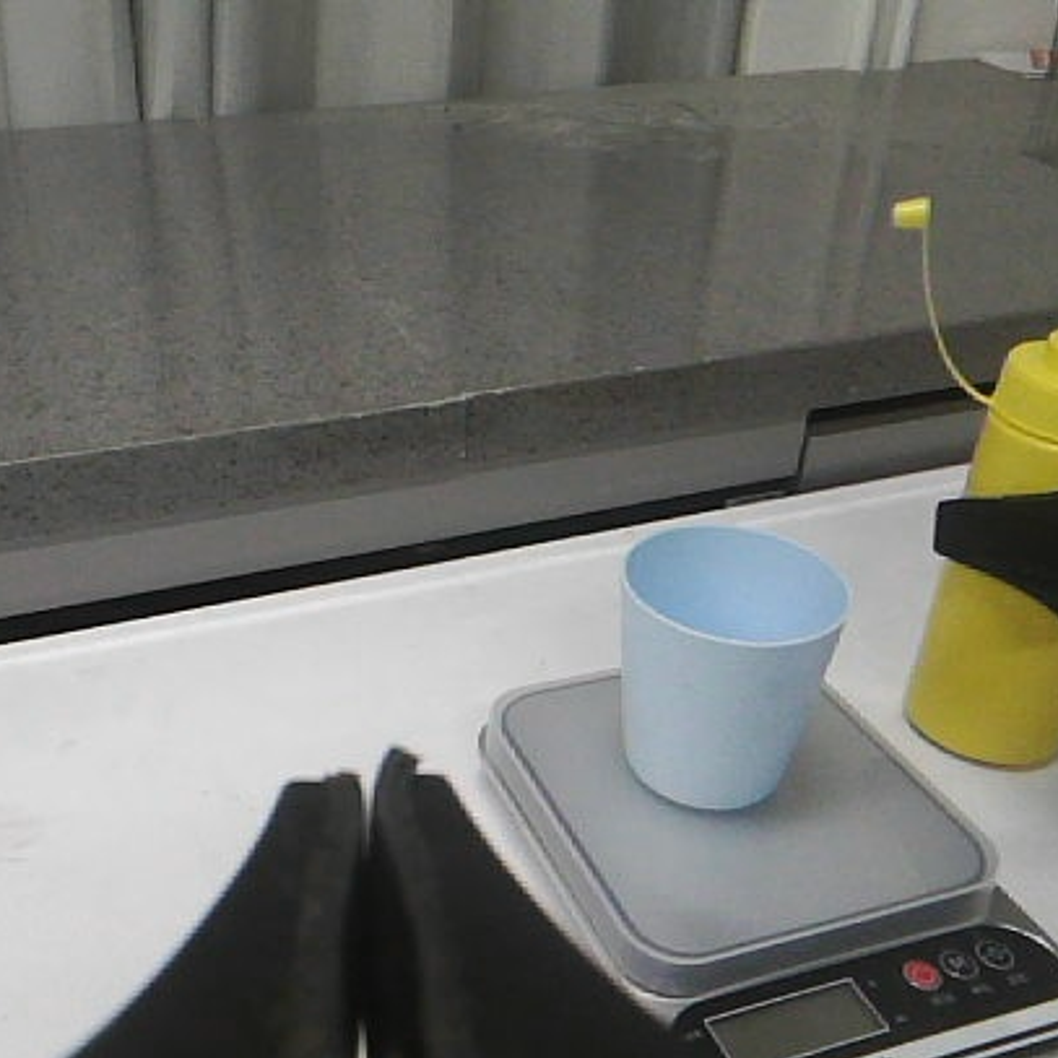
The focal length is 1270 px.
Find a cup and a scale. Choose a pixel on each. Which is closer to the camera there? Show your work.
Cup: pixel (734, 612), depth ≈ 46.7 cm
Scale: pixel (825, 942), depth ≈ 41.8 cm
Compare the depths: 41.8 < 46.7
Answer: scale
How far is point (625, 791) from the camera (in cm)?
46.9
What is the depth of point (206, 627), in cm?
62.2
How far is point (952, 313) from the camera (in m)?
0.71
